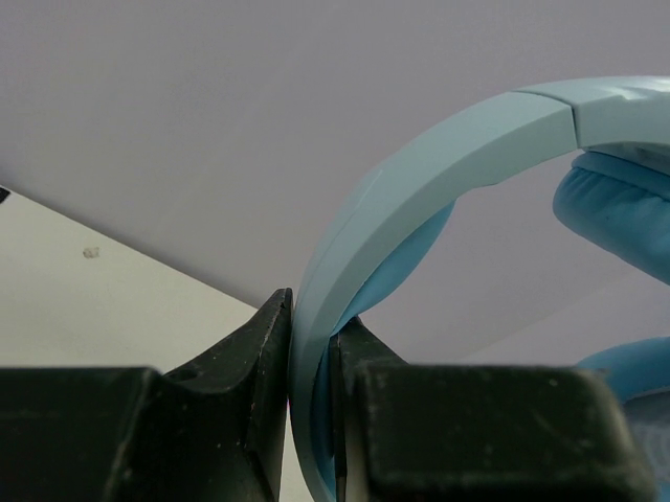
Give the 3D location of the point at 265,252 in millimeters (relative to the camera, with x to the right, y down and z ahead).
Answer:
(-123, -5, 821)

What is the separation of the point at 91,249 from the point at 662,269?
2.675 feet

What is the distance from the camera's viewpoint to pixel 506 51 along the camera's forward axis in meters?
0.56

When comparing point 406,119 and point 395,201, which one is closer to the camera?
point 395,201

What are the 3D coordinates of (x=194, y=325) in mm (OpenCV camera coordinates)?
(-257, 137, 794)

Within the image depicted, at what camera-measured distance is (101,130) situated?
63.4 cm

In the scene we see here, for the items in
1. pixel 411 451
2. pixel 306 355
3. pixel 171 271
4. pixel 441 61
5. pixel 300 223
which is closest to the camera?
pixel 411 451

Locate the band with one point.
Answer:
(419, 157)

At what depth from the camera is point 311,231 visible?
0.78m

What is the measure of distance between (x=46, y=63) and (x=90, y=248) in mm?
311

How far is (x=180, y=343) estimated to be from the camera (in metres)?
0.75

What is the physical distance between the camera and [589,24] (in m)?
0.53

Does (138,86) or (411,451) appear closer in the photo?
(411,451)

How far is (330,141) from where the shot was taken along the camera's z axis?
0.66 metres

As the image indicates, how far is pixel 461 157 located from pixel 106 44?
0.62 m

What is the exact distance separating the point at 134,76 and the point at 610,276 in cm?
98.8

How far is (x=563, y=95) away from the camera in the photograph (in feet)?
0.29

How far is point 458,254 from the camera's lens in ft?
2.73
